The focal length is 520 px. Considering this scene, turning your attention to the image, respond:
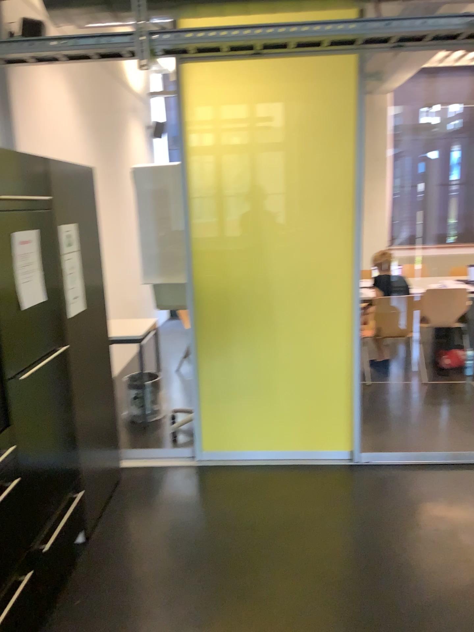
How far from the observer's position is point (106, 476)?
3062mm

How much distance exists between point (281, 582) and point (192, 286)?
66.8 inches

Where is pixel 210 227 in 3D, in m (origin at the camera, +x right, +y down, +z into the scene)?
(-0.16, -0.50, 3.17)

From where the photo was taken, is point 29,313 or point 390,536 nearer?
point 29,313

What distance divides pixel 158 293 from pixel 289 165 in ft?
4.58

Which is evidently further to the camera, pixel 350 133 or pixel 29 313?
pixel 350 133

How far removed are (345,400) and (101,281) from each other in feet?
5.49

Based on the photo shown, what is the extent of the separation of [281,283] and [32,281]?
155 cm

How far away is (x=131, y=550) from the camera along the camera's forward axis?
101 inches

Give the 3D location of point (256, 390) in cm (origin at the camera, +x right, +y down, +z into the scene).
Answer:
(13, 52, 337)

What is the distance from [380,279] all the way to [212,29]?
2873 millimetres

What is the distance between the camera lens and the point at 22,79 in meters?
3.45

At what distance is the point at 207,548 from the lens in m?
2.56

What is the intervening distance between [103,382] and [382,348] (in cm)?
273

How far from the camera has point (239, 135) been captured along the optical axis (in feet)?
10.0

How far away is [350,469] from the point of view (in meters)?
3.28

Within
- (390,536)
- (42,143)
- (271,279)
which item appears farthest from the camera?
(42,143)

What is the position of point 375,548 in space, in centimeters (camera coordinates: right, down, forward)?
(67, 115, 251)

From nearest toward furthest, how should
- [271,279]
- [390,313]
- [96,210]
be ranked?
[271,279] → [96,210] → [390,313]

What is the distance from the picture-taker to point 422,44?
235cm

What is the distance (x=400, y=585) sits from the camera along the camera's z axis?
2270 millimetres

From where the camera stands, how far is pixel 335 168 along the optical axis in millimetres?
3057

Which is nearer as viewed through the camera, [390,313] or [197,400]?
[197,400]
